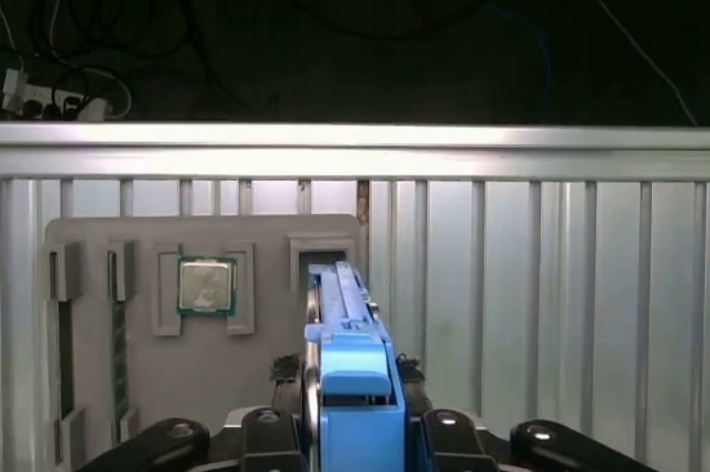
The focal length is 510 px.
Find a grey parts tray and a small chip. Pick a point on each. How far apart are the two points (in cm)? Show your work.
Grey parts tray: pixel (174, 310), depth: about 32.4 cm
Small chip: pixel (205, 277), depth: about 32.1 cm
Gap in the image plane: about 3.0 cm
Depth gap = 32.4 - 32.1 = 0.3 cm
Distance = sqrt(gap in the image plane^2 + depth gap^2) = sqrt(3.0^2 + 0.3^2) = 3.0 cm
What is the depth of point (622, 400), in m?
0.354
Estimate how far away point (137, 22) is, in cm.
114.2
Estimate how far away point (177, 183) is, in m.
0.341
